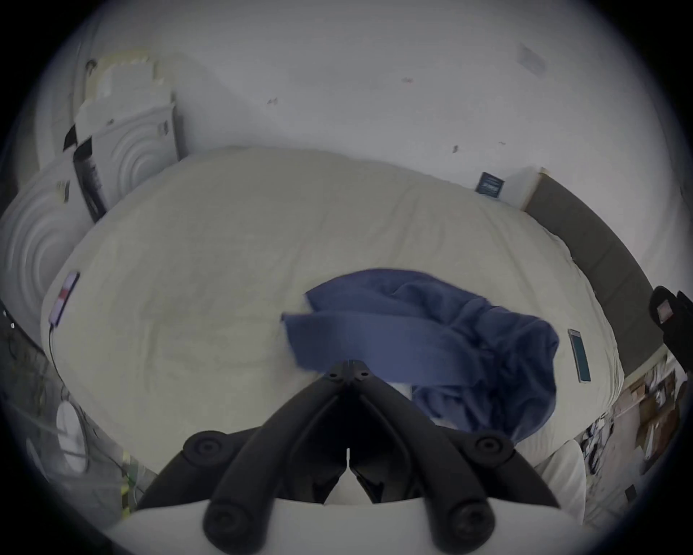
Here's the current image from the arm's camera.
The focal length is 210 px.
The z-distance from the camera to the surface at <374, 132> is 33.7 inches.
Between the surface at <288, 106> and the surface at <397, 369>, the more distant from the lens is the surface at <288, 106>.
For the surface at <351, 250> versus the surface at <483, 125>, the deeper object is the surface at <483, 125>.
